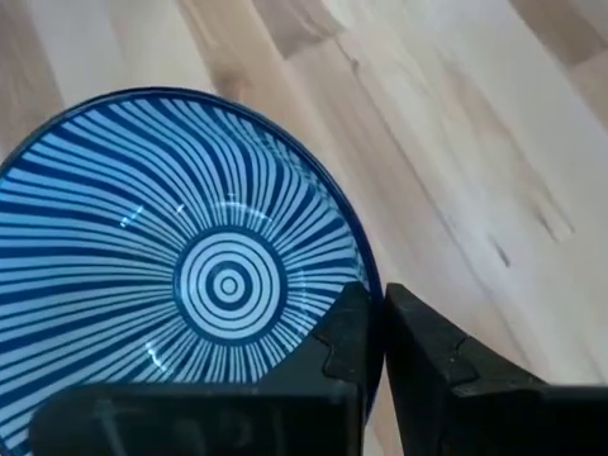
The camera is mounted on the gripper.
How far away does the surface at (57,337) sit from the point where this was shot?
5.6 in
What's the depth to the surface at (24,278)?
5.4 in
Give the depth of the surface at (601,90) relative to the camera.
8.2 in
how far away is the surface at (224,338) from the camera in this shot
5.9 in
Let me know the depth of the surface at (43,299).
5.6 in
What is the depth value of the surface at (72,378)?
5.5 in
